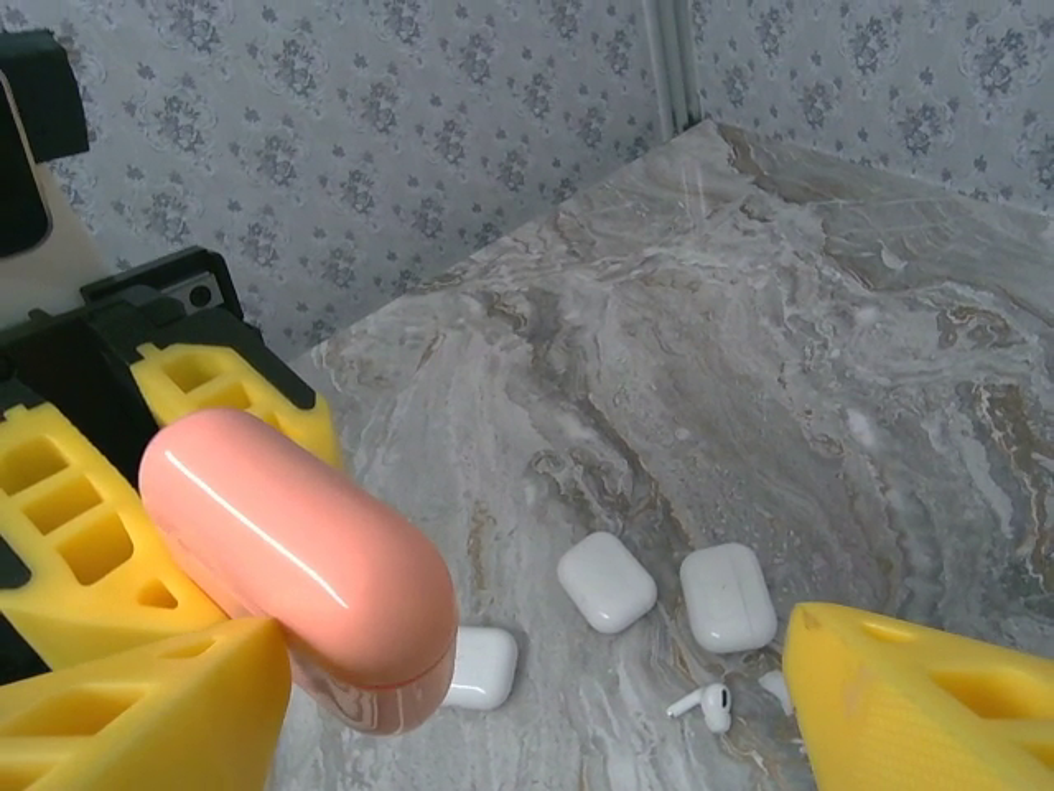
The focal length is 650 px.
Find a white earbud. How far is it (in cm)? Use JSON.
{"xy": [712, 699], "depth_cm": 31.7}
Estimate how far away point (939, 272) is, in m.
0.490
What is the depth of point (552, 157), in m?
0.780
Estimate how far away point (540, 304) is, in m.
0.611
